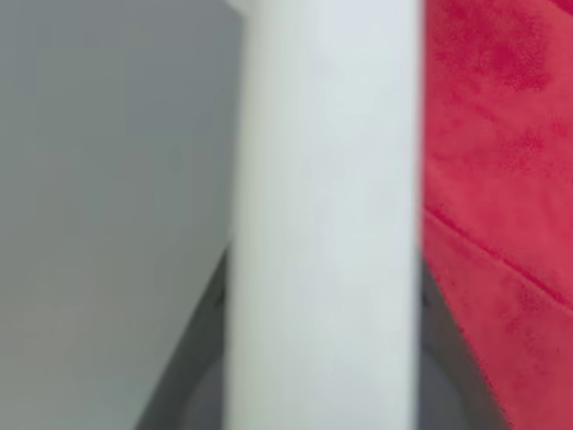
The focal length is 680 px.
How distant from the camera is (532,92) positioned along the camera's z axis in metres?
0.12

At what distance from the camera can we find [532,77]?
116 millimetres

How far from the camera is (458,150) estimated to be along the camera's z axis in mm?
114

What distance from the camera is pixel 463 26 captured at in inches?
4.53

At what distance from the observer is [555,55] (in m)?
0.12
